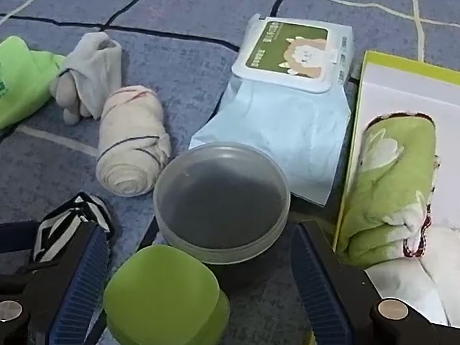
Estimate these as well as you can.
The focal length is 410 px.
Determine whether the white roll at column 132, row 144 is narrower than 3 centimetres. No.
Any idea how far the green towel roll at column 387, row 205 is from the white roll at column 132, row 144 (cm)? 15.7
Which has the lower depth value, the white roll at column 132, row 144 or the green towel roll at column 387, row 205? green towel roll
